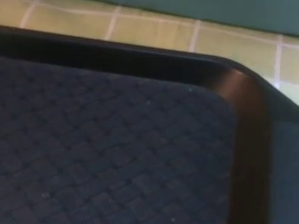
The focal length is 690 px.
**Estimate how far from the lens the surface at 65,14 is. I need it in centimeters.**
37.9 centimeters

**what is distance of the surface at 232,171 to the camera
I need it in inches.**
11.1 inches

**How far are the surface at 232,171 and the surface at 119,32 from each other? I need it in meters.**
0.121 meters

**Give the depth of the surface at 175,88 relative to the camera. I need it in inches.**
12.8 inches

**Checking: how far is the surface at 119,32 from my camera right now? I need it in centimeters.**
37.0 centimeters

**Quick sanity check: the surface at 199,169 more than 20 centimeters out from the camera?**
yes

